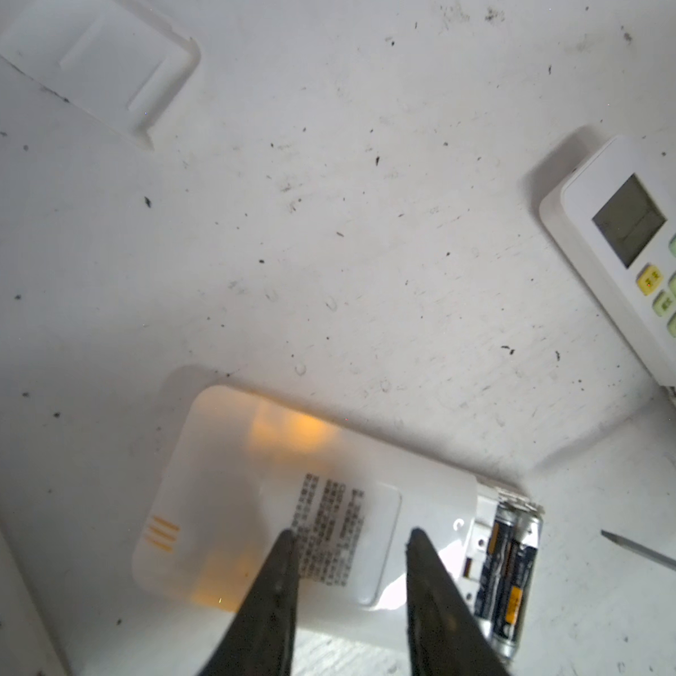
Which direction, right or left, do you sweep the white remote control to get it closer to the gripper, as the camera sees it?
Left.
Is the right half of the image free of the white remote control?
No.
